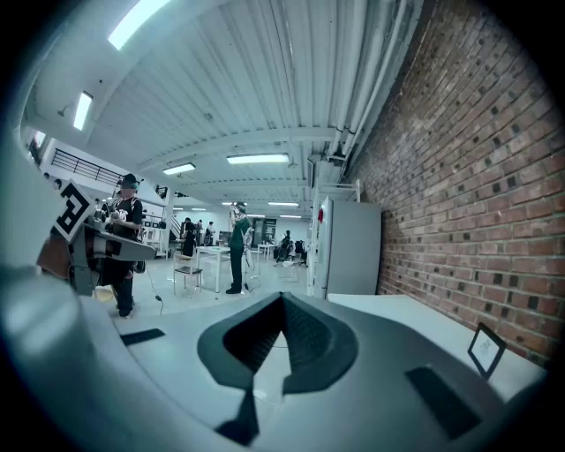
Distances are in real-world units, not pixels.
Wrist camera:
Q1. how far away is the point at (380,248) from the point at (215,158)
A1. Approx. 368 cm

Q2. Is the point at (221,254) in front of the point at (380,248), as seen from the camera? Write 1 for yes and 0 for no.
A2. 0

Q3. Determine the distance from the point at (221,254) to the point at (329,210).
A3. Approx. 198 cm

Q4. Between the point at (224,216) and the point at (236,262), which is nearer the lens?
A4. The point at (236,262)

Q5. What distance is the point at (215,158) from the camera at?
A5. Approx. 286 cm

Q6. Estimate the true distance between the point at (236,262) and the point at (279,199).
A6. Approx. 267 cm

